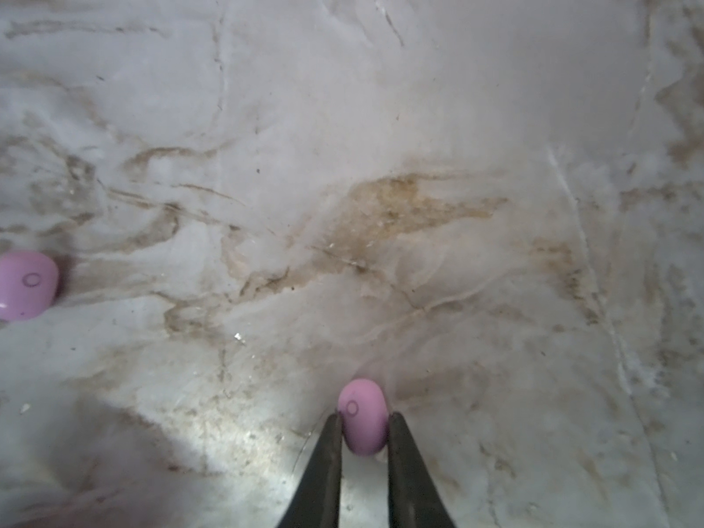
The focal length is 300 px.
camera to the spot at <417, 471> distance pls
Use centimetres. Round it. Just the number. 7
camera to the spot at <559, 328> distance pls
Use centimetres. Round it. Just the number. 10
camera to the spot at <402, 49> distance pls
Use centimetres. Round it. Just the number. 10
